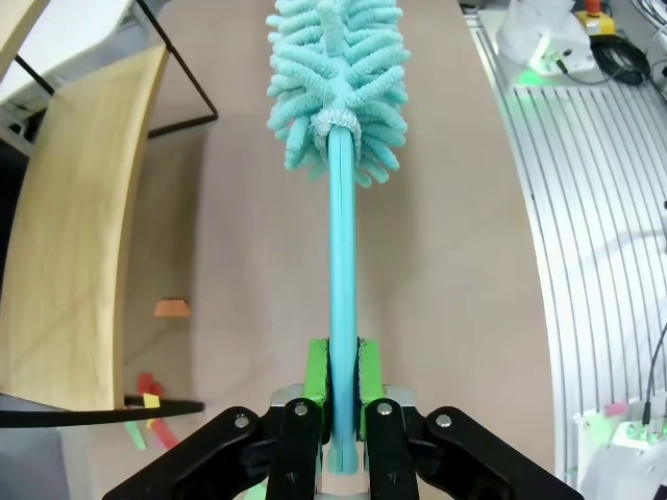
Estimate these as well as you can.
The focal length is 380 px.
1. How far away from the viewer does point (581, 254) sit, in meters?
It's about 0.52 meters away.
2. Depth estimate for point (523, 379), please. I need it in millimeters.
Depth: 357 millimeters.
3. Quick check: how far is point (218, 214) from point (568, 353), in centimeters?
Roughly 54 centimeters.
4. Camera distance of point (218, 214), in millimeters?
468 millimeters from the camera.
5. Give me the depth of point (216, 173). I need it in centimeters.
Somewhere near 49 centimeters.
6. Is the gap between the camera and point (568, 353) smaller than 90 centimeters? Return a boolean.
True
